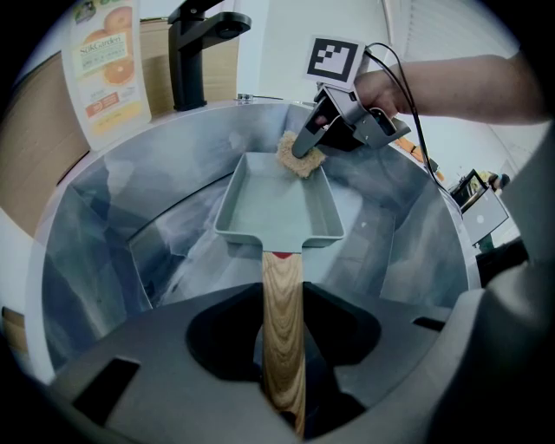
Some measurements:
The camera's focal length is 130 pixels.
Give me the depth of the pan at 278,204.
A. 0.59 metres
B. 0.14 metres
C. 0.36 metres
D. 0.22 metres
D.
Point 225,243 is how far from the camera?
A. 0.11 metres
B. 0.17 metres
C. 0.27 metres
B.
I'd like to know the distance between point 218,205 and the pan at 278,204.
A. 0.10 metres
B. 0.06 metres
A.
